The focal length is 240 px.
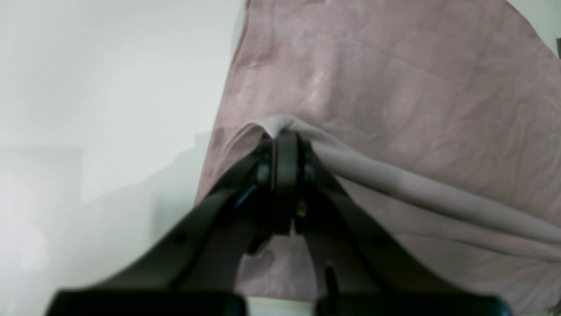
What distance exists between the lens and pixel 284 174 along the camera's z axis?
9.3 centimetres

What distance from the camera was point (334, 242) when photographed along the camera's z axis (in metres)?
0.074

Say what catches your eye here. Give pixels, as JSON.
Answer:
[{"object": "cloth", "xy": [393, 87]}]

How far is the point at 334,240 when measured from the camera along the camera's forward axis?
2.92 inches

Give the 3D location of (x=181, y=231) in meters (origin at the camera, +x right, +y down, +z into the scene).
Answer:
(-0.028, 0.019, 0.064)

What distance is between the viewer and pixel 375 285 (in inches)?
2.09

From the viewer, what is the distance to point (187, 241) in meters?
0.062

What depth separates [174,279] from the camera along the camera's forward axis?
51mm

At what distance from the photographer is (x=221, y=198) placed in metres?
0.077

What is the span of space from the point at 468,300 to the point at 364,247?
22mm

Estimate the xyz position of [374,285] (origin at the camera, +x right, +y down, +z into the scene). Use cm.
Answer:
(2.0, 2.8, 5.3)

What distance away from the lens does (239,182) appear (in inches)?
3.39
